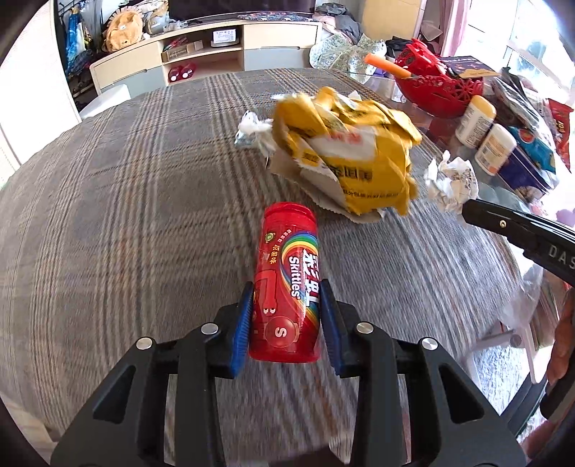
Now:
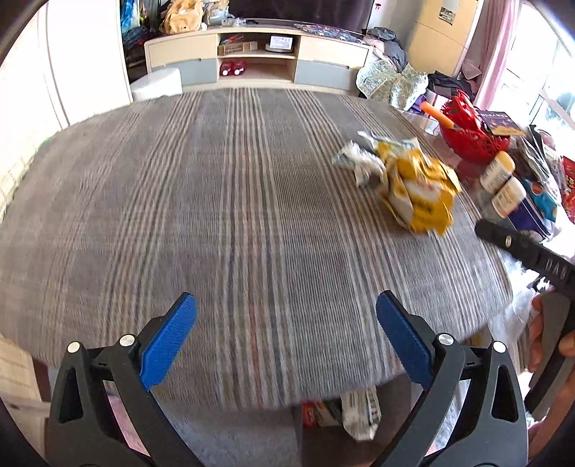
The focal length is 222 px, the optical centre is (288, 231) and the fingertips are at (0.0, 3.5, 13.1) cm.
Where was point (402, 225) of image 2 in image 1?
[335, 210]
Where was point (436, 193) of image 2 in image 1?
[368, 144]
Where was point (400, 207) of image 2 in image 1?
[321, 182]
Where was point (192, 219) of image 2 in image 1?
[80, 255]
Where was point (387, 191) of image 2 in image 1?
[293, 163]
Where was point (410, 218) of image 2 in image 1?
[342, 198]
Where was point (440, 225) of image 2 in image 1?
[397, 197]
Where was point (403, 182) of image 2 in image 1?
[306, 142]
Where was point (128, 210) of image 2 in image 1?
[40, 252]
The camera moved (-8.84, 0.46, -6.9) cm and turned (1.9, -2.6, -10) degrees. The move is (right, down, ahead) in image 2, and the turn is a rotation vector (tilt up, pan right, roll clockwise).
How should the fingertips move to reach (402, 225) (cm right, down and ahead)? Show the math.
Match in image 1: (335, 210)
Lens distortion: too large to triangulate
Depth ≈ 23.3 cm
Right of the camera ≈ 13.3 cm
Down from the camera ≈ -0.7 cm
Offset = (right, down, depth) - fingertips = (13.3, -0.7, 23.3) - (0.0, 3.5, 13.1) = (13.3, -4.2, 10.2) cm
Between the fingers? no
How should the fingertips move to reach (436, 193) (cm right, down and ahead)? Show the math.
Match in image 1: (368, 144)
Lens distortion: too large to triangulate
Depth ≈ 18.1 cm
Right of the camera ≈ 14.7 cm
Down from the camera ≈ -3.8 cm
Offset = (right, down, depth) - fingertips = (14.7, -3.8, 18.1) - (0.0, 3.5, 13.1) = (14.7, -7.3, 5.0) cm
Between the fingers? no
